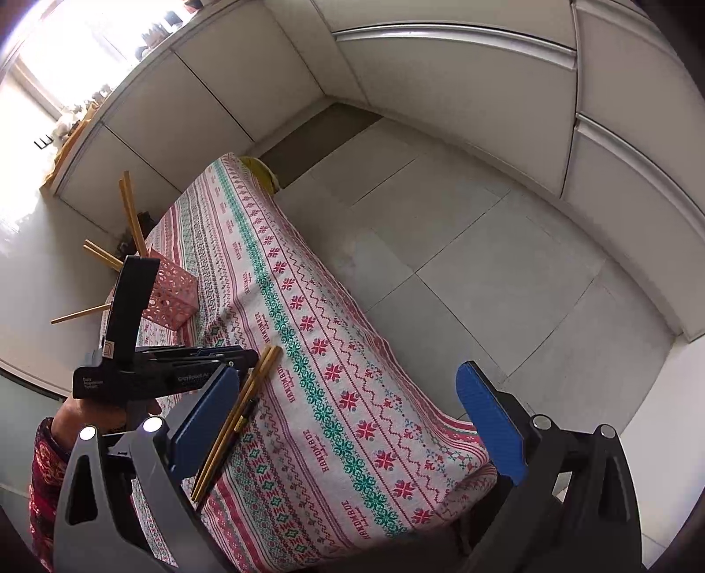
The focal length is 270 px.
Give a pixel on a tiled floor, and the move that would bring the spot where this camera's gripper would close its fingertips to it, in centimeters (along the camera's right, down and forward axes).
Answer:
(462, 229), offset (25.9, -17.7, 43.7)

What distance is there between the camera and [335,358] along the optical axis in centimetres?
22.5

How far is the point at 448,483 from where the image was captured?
0.488ft

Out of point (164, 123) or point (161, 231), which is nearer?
point (161, 231)

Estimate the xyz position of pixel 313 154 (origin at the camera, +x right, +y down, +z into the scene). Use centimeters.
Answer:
(-13.5, -52.7, 94.6)

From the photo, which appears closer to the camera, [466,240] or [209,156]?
[466,240]

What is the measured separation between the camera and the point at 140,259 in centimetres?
16.3

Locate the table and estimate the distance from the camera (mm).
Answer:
[335,352], 227 mm

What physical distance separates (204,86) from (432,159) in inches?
36.33

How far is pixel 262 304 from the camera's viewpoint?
28.8 cm

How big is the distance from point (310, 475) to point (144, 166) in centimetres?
124.2

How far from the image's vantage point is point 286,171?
97.3cm

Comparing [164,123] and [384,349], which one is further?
[164,123]

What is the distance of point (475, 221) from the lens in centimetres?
55.9

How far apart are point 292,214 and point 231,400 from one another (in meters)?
0.804

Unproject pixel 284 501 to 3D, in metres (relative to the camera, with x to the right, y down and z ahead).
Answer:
(-0.056, 0.186, 0.183)

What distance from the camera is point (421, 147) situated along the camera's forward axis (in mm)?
728

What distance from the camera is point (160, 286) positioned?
0.288 meters

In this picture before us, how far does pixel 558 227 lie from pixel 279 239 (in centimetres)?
57.7
